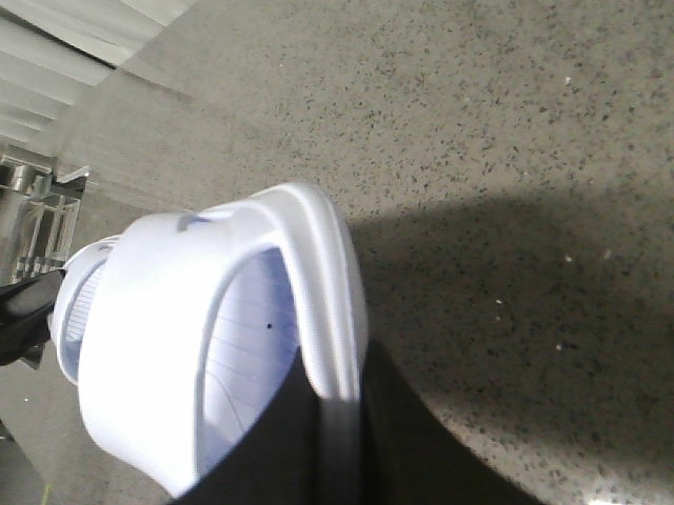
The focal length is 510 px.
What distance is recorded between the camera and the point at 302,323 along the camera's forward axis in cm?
10.0

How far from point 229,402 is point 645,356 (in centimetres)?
15.1

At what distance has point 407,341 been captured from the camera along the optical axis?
10.90 inches

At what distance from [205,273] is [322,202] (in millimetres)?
35

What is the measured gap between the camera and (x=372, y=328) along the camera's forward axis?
0.978 feet

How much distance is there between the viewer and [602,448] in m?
0.19

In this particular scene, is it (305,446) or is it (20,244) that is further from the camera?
(20,244)

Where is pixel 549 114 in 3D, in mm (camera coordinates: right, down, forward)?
(100, -61, 250)

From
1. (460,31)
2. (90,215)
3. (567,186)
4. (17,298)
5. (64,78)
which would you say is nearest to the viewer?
(567,186)

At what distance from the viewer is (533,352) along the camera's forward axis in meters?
0.22

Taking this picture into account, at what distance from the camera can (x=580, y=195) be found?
227mm

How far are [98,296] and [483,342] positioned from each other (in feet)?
0.55

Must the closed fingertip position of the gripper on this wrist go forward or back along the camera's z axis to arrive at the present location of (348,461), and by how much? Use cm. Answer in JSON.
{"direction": "back", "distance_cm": 2.8}

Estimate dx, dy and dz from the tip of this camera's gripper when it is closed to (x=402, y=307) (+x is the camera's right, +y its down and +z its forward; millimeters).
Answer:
(33, 5, 168)

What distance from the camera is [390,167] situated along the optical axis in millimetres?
324

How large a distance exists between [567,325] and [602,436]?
0.04m

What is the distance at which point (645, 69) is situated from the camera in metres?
0.22

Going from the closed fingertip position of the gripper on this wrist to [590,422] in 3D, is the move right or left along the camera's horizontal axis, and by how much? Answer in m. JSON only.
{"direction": "right", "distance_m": 0.095}

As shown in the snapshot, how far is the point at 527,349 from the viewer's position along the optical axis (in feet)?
0.74

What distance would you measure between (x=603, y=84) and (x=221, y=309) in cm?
19.5

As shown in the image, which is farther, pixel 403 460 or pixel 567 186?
pixel 567 186

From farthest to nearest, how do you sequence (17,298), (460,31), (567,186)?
(17,298), (460,31), (567,186)

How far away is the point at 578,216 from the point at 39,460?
2.451 ft

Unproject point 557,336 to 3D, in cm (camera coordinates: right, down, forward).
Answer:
(9.1, 4.0, 21.8)

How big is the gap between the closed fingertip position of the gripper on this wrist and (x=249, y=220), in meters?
0.04

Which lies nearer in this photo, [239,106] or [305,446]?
[305,446]

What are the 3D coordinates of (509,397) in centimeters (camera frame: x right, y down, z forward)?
(7.3, 6.8, 22.7)
